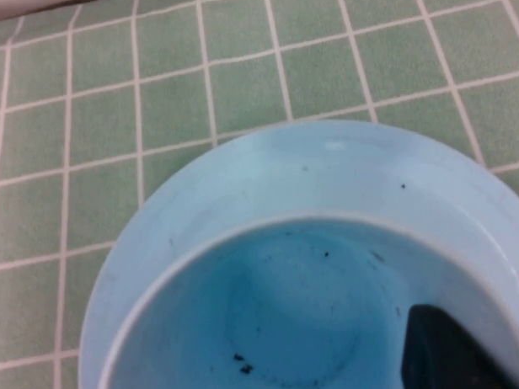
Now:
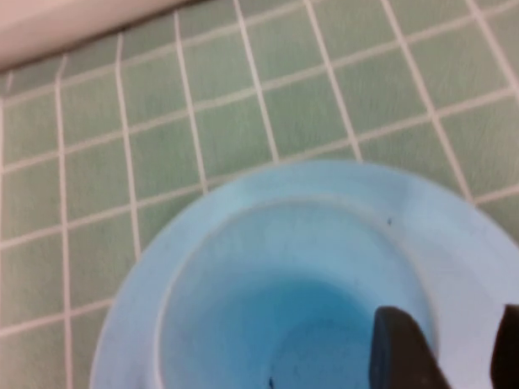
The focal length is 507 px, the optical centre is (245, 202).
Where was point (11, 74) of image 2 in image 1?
[22, 17]
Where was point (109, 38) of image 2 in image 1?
out of view
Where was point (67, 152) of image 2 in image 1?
[75, 98]
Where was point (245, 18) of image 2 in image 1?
out of view
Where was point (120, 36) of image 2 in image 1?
out of view
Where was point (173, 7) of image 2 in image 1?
out of view
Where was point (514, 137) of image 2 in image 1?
out of view
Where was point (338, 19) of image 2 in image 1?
out of view
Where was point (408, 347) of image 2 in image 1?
on the gripper
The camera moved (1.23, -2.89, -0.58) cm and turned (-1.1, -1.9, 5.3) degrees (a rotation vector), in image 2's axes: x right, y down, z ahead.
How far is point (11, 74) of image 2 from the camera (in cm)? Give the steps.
Match in image 1: (22, 17)
Lens distortion: small
Corrected for the turn = (22, 17) rotated by (1.1, 1.9, -5.3) degrees = (24, 29)
Parallax in y = 29 - 74 = -45 px
Pixels from centre = 29 - 202 = -173 px
Depth = (focal length * move down - pixels from centre * move ahead) / parallax = (507 * (-2.89) - (-173) * (-0.58)) / (-45) = (-1465.23 - 100.34) / (-45) = -1565.57 / (-45) = 34.8 cm
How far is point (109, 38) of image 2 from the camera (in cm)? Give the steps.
Match in image 1: out of view, so can't triangulate
Depth by eye ≈ 35.3 cm
